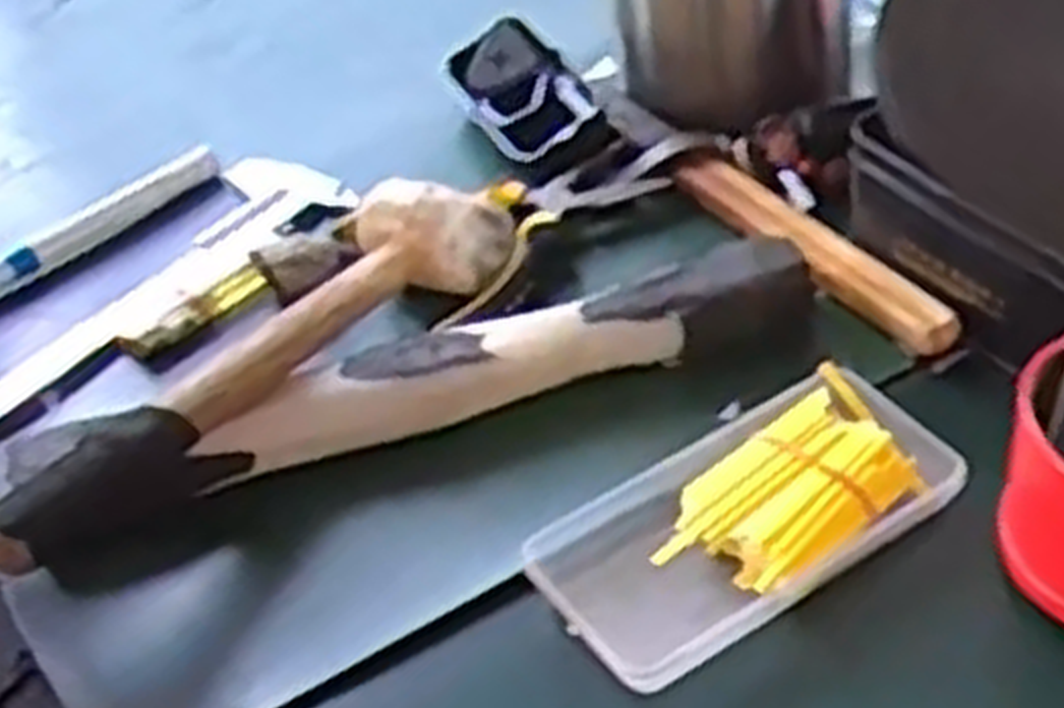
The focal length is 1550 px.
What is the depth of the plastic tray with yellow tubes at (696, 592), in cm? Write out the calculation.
Endpoints: (567, 632), (909, 413)
Real span ≈ 14.8 cm
Span in the image = sqrt((909 - 567)^2 + (632 - 413)^2) = 406 px
Depth = focal length * real span / span in the image = 1550 * 14.8 / 406 = 56.5 cm
